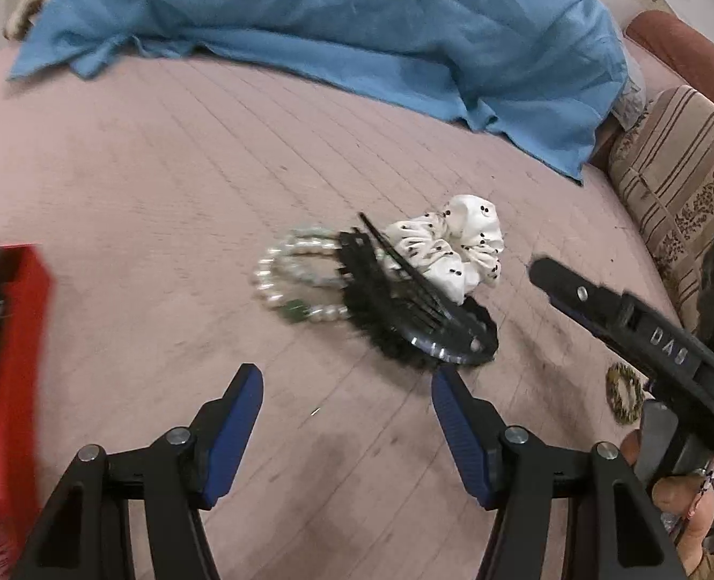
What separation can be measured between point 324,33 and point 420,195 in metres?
0.272

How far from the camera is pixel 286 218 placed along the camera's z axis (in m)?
0.217

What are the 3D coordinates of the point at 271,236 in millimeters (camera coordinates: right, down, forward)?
(-55, -35, 206)

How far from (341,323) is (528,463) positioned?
0.456ft

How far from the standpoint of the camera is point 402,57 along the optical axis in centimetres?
36.4

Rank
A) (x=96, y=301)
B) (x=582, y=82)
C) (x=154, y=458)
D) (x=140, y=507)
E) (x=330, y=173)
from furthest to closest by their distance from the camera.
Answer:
1. (x=582, y=82)
2. (x=330, y=173)
3. (x=96, y=301)
4. (x=140, y=507)
5. (x=154, y=458)

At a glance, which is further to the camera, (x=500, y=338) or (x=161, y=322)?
(x=500, y=338)

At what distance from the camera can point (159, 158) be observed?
0.209 meters

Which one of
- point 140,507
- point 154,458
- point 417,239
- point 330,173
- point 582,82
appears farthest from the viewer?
point 582,82

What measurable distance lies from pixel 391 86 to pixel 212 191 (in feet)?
0.967

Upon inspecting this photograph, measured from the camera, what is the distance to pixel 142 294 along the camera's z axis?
158 millimetres

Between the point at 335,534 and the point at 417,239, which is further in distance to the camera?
the point at 417,239

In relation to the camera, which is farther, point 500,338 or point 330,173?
point 330,173

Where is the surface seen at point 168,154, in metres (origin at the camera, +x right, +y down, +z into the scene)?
(-0.149, -0.107, 0.213)

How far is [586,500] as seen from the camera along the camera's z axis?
0.178ft

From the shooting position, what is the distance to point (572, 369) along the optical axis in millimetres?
231

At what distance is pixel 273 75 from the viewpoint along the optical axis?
1.054ft

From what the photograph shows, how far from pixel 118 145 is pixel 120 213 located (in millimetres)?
84

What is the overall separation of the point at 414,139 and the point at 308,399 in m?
0.286

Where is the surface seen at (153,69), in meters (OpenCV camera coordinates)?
(-0.244, -0.266, 0.274)

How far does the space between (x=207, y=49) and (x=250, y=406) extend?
0.457 meters

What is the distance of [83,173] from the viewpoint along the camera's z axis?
178 mm

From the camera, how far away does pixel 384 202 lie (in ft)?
0.838
